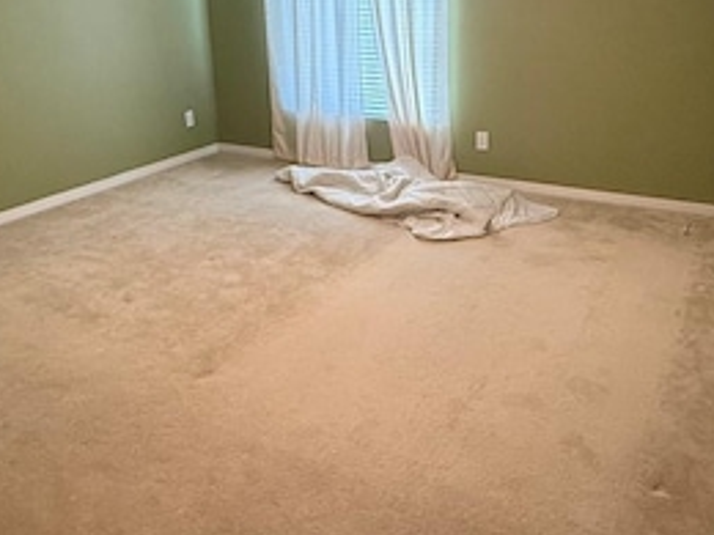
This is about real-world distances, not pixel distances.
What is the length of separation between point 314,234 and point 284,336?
1.09 meters

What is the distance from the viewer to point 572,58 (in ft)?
12.6

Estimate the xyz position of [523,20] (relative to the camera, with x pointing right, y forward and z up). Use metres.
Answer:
(0.98, 3.88, 1.46)

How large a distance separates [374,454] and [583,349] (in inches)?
37.7

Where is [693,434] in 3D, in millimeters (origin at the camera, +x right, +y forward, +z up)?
(1021, 2128, -491)

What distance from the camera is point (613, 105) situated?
3845 millimetres

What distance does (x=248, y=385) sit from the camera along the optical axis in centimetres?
245

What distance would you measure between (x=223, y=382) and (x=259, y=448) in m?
0.40

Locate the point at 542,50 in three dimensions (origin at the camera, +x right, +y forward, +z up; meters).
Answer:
(1.09, 3.90, 1.29)

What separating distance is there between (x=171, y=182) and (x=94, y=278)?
4.90ft

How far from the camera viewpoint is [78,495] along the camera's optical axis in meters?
2.00

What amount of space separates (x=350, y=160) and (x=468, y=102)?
3.03ft

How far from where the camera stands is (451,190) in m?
3.99

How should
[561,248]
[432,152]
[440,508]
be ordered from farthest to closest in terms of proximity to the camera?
[432,152] → [561,248] → [440,508]

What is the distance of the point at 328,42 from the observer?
446 cm

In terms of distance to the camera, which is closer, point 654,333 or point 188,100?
point 654,333

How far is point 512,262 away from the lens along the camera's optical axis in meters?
3.34

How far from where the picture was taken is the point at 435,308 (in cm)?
293

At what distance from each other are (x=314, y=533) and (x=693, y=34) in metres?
3.17

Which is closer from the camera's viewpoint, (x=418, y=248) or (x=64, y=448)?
(x=64, y=448)

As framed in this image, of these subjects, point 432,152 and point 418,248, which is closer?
point 418,248

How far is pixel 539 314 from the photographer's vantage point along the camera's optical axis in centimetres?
284

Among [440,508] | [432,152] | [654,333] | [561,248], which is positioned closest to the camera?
[440,508]
